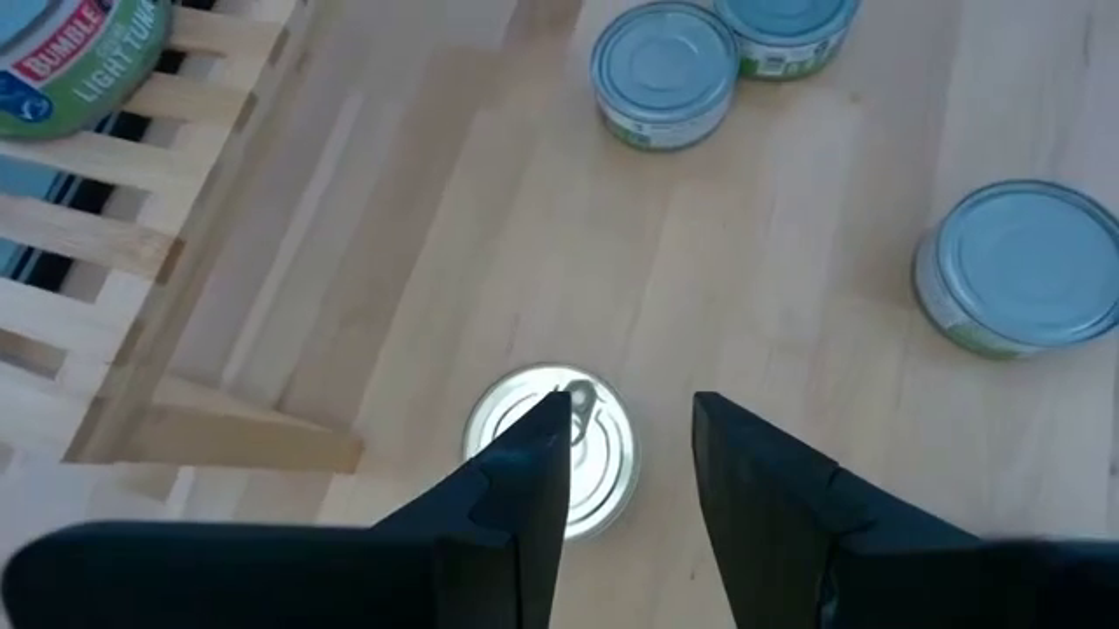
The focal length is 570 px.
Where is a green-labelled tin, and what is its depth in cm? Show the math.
Location: (1016, 268)
Endpoints: (1016, 180), (1016, 357)
Apparent size = 357 - 180 = 177 px
Actual size ≈ 9.1 cm
Distance = focal length * actual size / apparent size = 570 * 9.1 / 177 = 29.3 cm
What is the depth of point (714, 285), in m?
0.318
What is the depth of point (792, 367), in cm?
29.9
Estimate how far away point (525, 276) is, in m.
0.333
